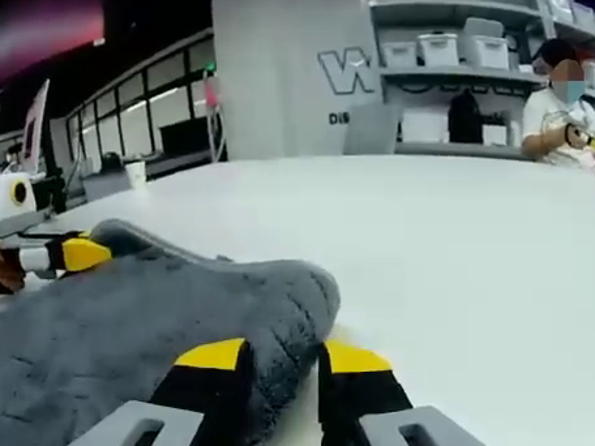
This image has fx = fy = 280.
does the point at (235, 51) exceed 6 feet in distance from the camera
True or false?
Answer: True
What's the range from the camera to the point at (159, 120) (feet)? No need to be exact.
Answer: 13
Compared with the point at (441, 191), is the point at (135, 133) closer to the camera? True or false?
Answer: False
